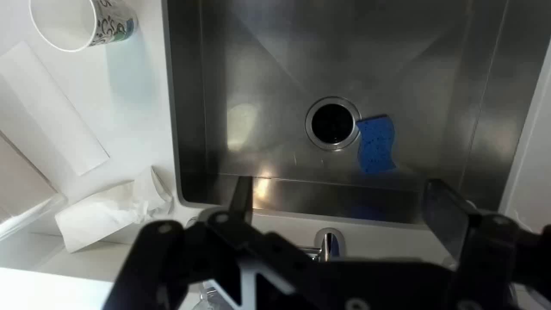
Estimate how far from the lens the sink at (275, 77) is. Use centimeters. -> 65.1 cm.
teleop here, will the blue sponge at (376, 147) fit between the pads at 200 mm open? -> Yes.
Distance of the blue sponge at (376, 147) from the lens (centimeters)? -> 66.8 cm.
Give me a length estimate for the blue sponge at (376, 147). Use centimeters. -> 12.9 cm.
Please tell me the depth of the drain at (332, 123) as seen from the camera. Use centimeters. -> 66.9 cm.
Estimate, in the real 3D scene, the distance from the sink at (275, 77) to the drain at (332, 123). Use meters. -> 0.153 m.
